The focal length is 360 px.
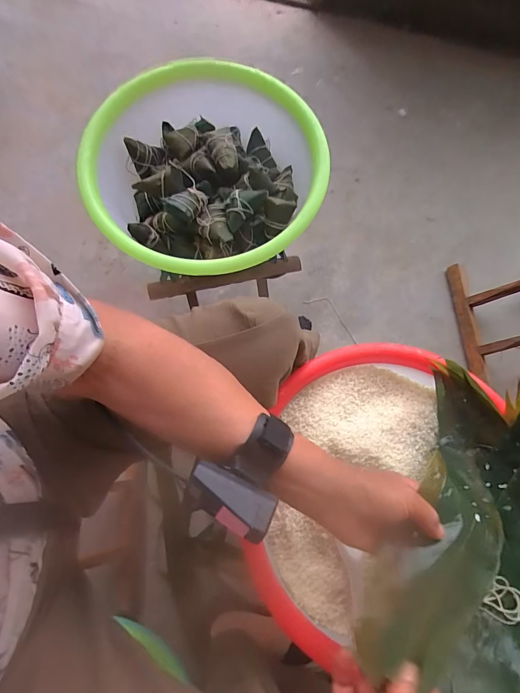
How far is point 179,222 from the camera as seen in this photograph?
0.575m

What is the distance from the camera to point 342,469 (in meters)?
0.304

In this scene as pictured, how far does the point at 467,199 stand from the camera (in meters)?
1.141

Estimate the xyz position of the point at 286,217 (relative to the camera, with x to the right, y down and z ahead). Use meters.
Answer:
(0.042, -0.208, 0.580)

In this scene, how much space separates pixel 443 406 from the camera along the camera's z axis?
49.0 centimetres

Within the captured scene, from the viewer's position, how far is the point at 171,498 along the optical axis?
0.756 metres

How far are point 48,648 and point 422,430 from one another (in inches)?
18.39

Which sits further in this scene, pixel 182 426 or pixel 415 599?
pixel 415 599

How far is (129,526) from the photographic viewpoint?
74.3cm

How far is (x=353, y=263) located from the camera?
932 millimetres

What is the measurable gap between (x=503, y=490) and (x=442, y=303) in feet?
1.891

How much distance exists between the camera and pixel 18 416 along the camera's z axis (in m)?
0.350

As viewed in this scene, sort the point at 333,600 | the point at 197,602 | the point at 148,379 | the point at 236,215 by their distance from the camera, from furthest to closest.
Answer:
the point at 197,602 → the point at 236,215 → the point at 333,600 → the point at 148,379

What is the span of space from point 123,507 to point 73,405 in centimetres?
48.2

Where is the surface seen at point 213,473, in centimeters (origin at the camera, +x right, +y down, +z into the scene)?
(-3.6, 9.8, 27.5)

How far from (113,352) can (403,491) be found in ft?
0.860

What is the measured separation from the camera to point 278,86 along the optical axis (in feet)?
1.810

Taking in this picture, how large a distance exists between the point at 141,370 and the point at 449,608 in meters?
0.325

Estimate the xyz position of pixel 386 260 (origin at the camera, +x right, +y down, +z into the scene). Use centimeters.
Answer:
(32.6, -22.3, 93.6)

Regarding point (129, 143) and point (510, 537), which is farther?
point (129, 143)

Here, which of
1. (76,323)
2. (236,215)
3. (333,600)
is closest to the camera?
(76,323)

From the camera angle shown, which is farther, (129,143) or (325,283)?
(325,283)

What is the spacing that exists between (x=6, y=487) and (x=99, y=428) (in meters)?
0.090
